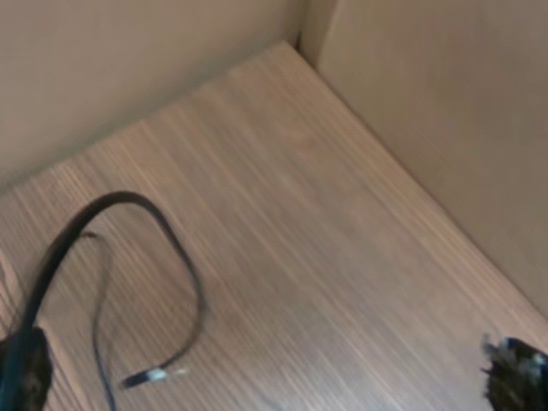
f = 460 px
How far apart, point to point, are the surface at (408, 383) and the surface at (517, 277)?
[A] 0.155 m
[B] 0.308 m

[A] 0.155 m

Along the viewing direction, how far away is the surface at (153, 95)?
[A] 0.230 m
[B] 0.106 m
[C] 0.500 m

[C] 0.500 m

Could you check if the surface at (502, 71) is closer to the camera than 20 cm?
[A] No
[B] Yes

[A] No

